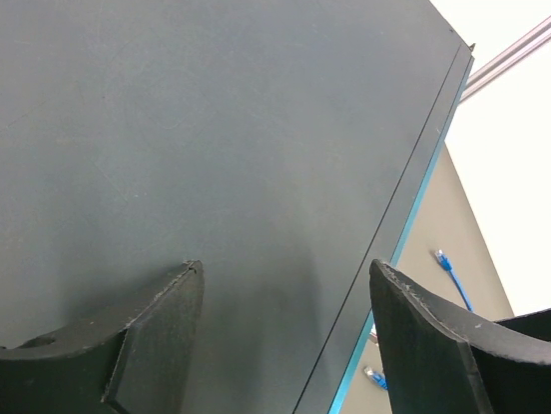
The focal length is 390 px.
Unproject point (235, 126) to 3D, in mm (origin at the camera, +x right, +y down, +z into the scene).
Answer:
(-19, -39, 189)

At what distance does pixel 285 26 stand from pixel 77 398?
22.3cm

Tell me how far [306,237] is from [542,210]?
762 mm

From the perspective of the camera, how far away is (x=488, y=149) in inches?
33.28

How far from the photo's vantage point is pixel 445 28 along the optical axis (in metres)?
0.341

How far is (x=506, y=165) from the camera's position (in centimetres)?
81.4

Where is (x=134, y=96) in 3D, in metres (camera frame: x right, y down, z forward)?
(-0.060, -0.047, 0.167)

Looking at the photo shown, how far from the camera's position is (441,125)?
286mm

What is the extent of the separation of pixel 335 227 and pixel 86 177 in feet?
0.385

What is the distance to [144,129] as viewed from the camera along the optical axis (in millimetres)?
165

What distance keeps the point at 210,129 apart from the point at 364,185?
9.4 cm

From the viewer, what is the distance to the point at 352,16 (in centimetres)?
27.3

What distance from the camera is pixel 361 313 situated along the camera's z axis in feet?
0.623

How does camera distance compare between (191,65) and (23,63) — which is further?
(191,65)

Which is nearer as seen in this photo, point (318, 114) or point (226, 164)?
point (226, 164)

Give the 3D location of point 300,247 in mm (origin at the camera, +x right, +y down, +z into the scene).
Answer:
(12, 19, 185)

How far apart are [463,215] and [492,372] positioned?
825 mm

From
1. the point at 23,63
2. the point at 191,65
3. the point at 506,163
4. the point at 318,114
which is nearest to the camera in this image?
the point at 23,63

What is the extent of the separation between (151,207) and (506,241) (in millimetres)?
854

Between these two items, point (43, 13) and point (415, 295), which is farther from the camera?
point (43, 13)

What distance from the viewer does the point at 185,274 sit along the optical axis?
12.9cm

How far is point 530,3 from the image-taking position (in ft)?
2.257

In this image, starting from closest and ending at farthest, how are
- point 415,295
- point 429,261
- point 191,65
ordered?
point 415,295
point 191,65
point 429,261
